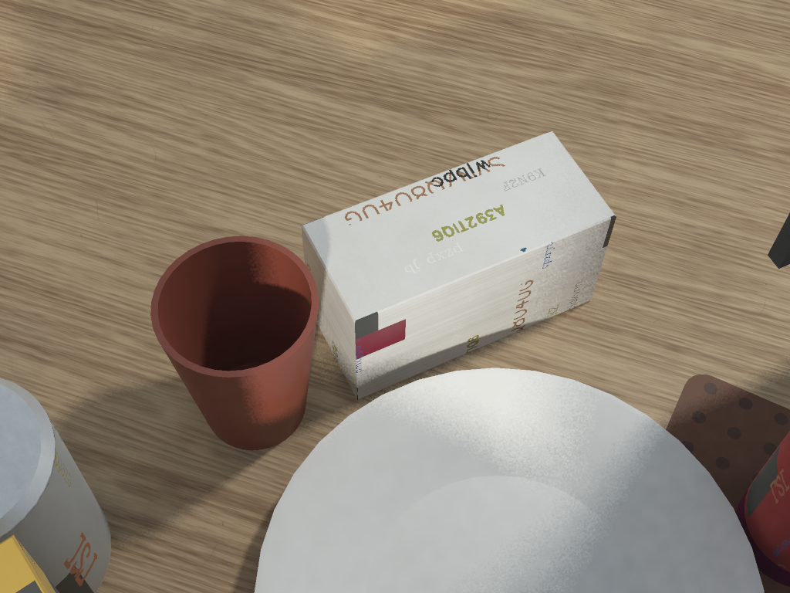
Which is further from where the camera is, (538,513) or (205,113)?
(205,113)

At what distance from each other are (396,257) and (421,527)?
0.12 meters

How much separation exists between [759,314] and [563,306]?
104 mm

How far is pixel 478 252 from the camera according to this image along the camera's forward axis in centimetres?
49.4

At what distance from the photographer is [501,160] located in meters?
0.52

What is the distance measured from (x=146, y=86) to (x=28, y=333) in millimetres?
177

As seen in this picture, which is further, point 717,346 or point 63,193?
point 63,193

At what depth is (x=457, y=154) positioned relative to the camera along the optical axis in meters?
0.62

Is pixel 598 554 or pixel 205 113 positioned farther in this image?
pixel 205 113

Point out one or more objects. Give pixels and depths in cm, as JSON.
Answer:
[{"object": "box", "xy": [456, 261], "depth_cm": 49.1}]

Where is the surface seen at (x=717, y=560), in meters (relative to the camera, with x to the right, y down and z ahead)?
(0.142, 0.116, 0.474)

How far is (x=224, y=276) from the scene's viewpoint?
0.49m

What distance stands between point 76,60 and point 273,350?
0.25 meters

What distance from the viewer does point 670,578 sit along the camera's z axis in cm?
47.9

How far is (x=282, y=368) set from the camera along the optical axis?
1.467ft

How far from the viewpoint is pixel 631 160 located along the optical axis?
62.2cm

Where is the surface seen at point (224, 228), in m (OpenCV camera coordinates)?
(-0.094, -0.037, 0.592)

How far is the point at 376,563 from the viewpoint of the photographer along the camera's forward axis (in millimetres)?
486
